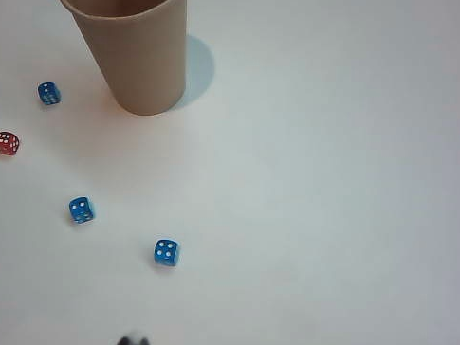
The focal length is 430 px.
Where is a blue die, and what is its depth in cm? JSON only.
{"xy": [167, 248], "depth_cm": 23.7}
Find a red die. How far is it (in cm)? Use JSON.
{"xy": [5, 141], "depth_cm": 28.7}
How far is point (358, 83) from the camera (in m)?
0.293
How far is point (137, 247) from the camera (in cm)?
25.2
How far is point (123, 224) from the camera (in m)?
0.260
